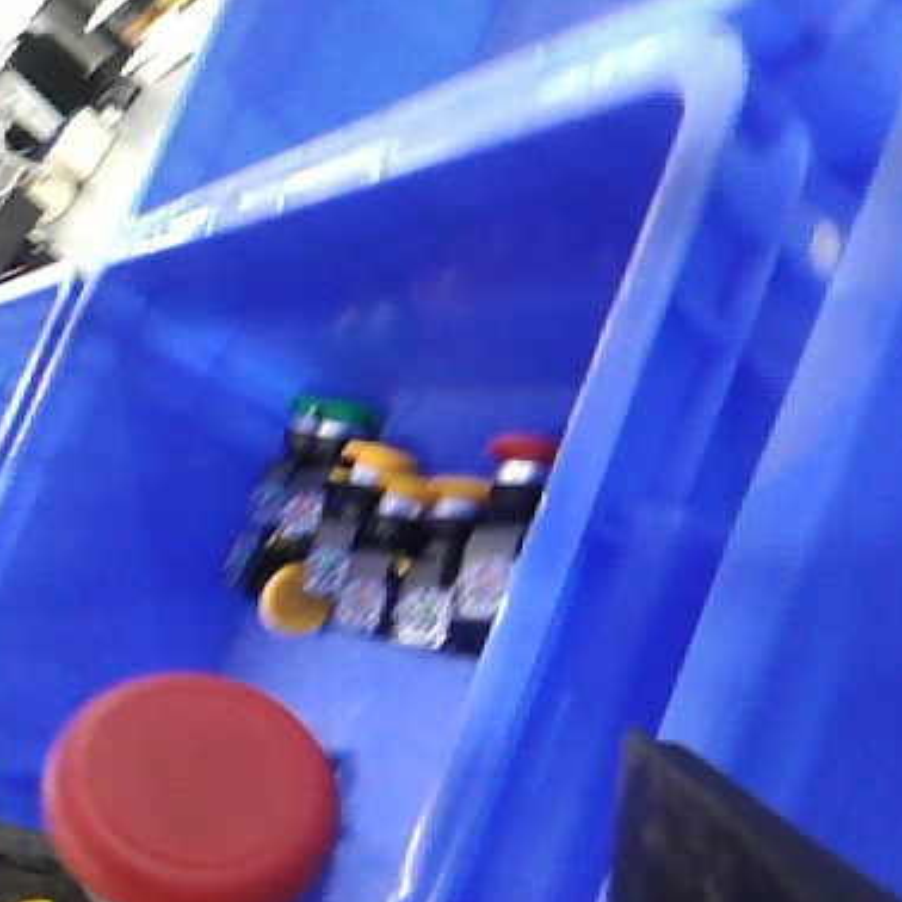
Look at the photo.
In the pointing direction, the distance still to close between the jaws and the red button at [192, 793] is 0.023 m.
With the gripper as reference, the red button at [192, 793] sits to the left.
